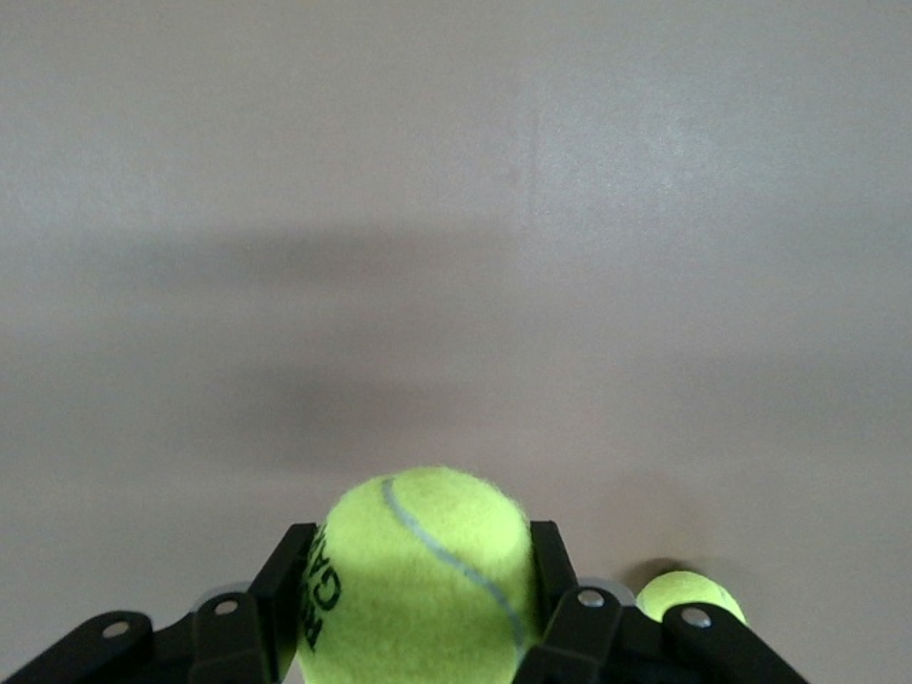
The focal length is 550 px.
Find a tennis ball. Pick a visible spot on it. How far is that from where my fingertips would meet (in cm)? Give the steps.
Where the fingertips would meet: at (423, 545), depth: about 16.4 cm
Tennis ball: at (679, 587), depth: about 34.1 cm
Ahead = object depth - fingertip depth = 34.1 - 16.4 = 17.7 cm
Right of the fingertips: about 14.7 cm
Down from the fingertips: about 9.2 cm
Total distance = sqrt(ahead^2 + right^2 + down^2) = sqrt(17.7^2 + 14.7^2 + 9.2^2) = 24.8 cm
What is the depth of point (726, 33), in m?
0.286
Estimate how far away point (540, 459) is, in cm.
34.8
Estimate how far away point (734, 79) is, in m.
0.291
